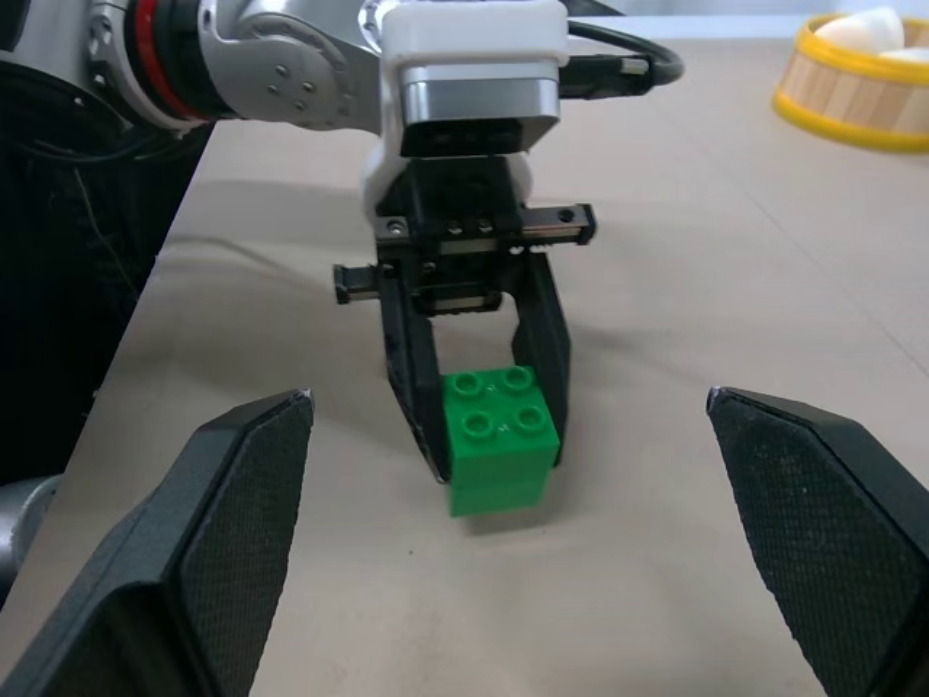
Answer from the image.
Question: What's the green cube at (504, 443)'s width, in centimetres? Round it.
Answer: 3

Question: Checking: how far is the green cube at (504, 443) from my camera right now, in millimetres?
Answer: 179

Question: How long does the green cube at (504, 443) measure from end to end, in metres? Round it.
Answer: 0.05

